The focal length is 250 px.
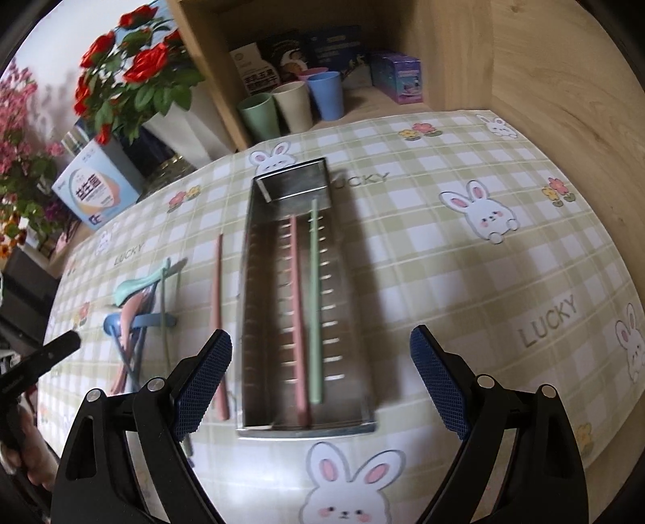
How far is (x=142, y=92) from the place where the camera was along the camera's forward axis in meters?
0.25

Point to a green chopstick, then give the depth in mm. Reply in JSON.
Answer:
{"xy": [315, 306], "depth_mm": 225}

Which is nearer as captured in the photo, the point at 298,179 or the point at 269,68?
the point at 298,179

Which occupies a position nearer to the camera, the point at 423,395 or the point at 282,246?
the point at 423,395

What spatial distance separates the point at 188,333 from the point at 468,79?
0.64 m

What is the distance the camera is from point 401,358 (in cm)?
18.4

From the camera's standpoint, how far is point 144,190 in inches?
21.78

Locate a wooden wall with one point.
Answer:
(564, 80)

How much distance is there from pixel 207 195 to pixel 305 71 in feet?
1.27

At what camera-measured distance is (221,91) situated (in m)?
0.32

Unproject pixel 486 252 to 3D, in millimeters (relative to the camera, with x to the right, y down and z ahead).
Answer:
(172, -16, 213)

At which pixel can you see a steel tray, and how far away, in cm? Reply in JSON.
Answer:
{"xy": [257, 282], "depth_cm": 23.3}

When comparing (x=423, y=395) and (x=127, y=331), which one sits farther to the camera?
(x=127, y=331)

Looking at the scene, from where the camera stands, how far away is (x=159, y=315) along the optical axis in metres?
0.25

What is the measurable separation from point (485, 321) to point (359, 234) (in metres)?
0.15

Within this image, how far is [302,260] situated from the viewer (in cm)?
26.0

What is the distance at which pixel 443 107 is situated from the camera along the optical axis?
38.9 cm

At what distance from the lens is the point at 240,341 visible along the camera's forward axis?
181 millimetres

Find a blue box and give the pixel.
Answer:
[95,189]

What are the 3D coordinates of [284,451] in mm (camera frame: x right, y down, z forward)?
(-28, 150, 162)

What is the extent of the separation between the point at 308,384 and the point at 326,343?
0.127 ft
